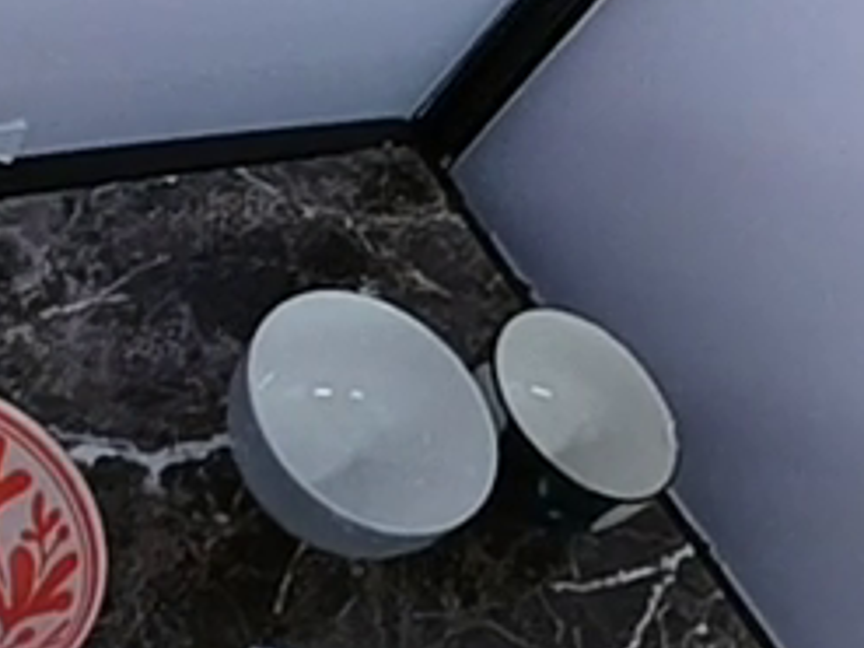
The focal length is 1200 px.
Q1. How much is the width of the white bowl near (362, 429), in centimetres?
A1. Somewhere near 11.4 centimetres.

